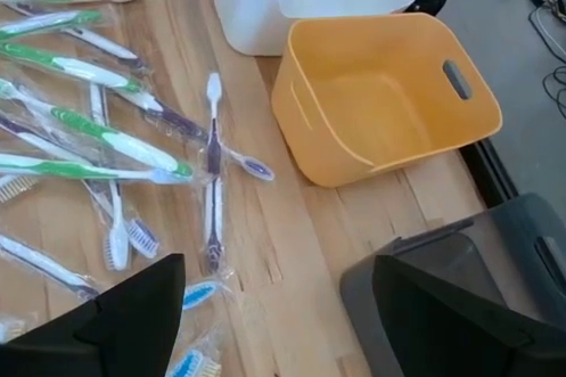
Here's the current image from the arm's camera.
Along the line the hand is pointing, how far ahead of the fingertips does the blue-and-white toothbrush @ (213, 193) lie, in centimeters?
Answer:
19.9 centimeters
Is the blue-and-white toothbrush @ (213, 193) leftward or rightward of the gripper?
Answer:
left
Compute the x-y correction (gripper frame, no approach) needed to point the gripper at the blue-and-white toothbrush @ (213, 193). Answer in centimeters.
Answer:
3.8 centimeters left / 4.3 centimeters down
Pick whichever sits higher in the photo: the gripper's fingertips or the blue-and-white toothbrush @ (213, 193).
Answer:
the blue-and-white toothbrush @ (213, 193)
